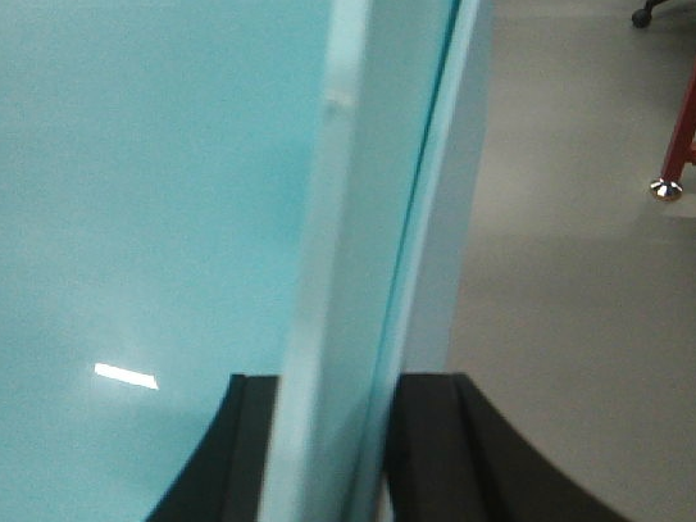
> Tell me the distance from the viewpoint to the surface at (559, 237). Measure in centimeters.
163.2 centimeters or so.
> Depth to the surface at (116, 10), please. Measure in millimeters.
Its depth is about 212 millimeters.
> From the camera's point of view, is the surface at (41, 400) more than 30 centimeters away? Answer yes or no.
No
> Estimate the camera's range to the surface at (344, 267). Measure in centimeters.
It's about 8.6 centimeters away.
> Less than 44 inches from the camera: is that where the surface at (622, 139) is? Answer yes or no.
No
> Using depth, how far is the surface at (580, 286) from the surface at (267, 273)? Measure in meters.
1.429 meters or so.
